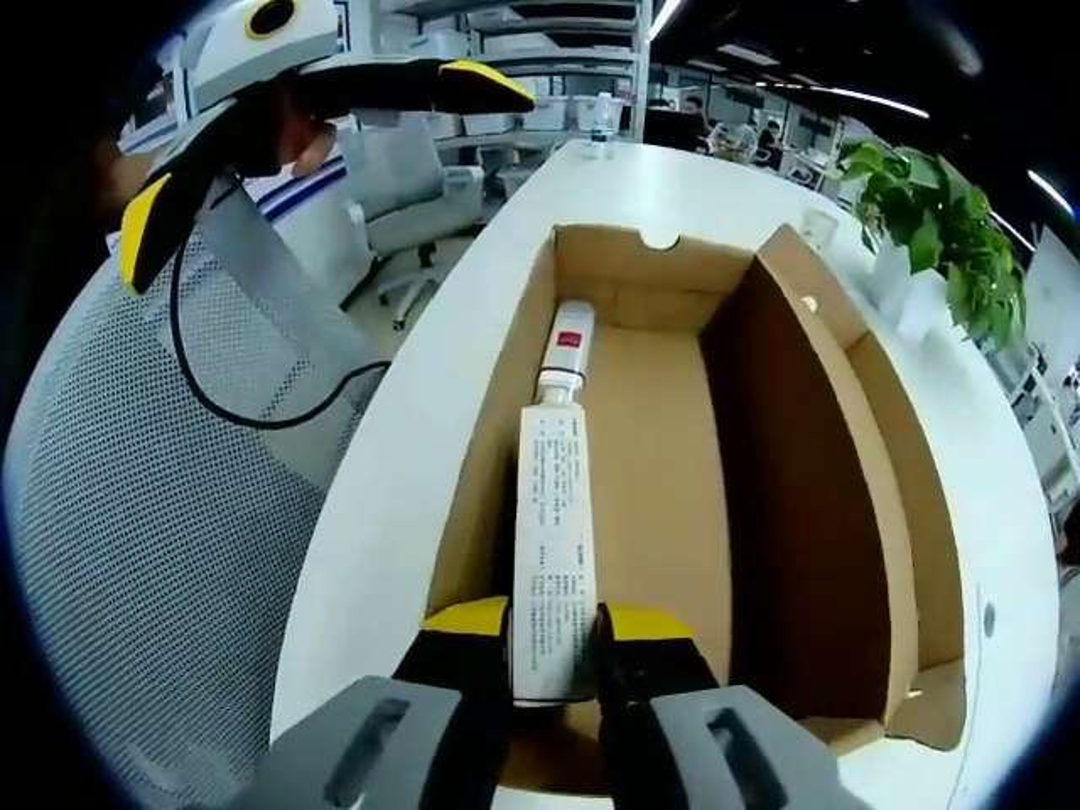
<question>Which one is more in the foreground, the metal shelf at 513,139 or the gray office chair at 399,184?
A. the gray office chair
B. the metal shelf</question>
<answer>A</answer>
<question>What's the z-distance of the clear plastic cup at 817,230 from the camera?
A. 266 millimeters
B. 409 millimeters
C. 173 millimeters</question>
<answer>B</answer>
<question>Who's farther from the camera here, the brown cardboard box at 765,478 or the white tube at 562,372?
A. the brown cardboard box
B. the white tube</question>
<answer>B</answer>
